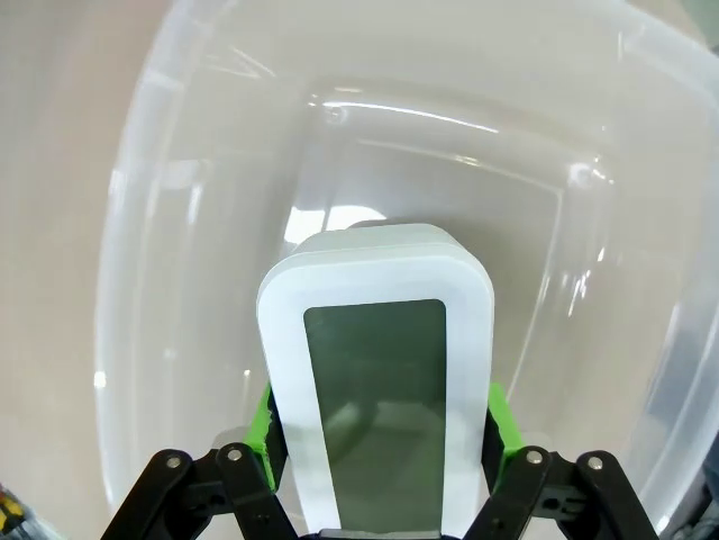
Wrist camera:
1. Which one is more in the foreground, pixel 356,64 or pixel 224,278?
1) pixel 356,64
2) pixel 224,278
1
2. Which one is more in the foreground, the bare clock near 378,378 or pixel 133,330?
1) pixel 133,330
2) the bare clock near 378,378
2
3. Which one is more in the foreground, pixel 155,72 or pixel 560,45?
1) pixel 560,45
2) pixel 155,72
1
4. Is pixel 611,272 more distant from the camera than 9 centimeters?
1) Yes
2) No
1
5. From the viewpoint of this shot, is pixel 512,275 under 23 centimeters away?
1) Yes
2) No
1
